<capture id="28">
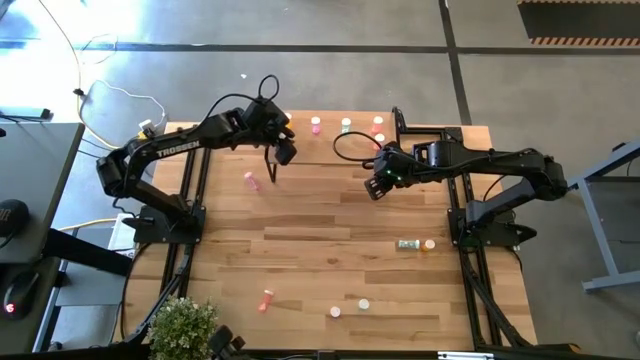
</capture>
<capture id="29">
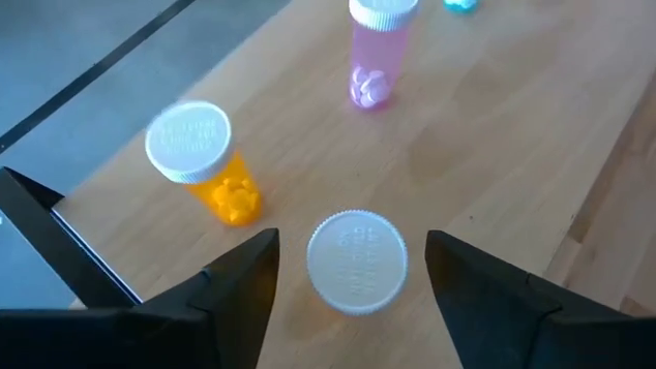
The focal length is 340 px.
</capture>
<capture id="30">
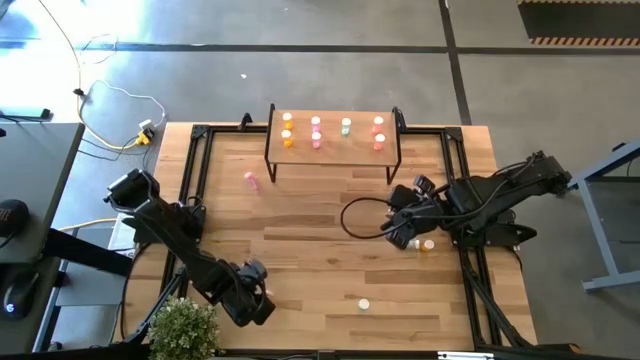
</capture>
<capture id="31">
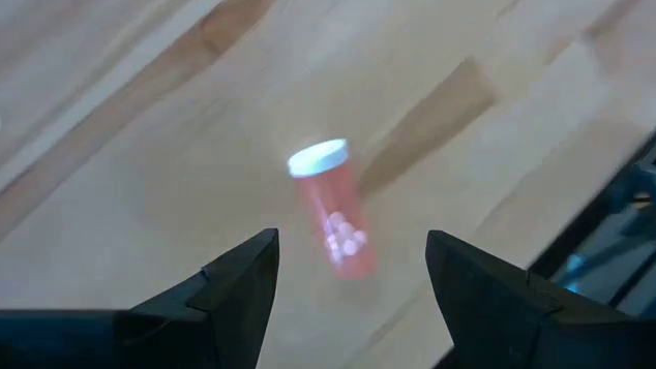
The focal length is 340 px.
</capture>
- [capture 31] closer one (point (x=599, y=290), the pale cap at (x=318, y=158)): the pale cap at (x=318, y=158)
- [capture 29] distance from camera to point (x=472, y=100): 17.7 centimeters
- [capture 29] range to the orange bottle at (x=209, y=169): 10.1 centimeters
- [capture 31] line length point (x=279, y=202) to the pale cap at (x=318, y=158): 2.9 centimeters
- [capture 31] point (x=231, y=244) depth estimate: 16.4 centimeters
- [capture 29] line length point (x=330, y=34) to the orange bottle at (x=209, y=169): 13.4 centimeters
